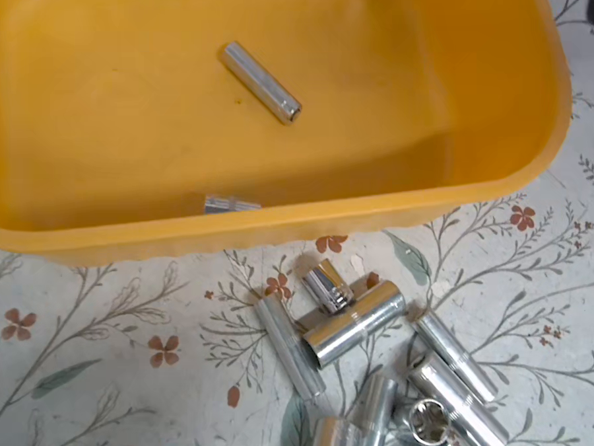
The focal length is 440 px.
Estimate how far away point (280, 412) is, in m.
0.195
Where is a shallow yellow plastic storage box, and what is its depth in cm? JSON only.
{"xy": [67, 115], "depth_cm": 20.7}
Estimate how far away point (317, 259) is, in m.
0.211
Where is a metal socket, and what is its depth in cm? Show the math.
Position in the image: (344, 330)
Edge pixels: (312, 352), (400, 293)
Size in pixels = sqrt((400 - 312)^2 + (352 - 293)^2) = 106 px
True size: about 4.7 cm
Depth = focal length * true size / size in pixels = 440 * 4.7 / 106 = 19.5 cm
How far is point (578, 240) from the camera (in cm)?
23.0
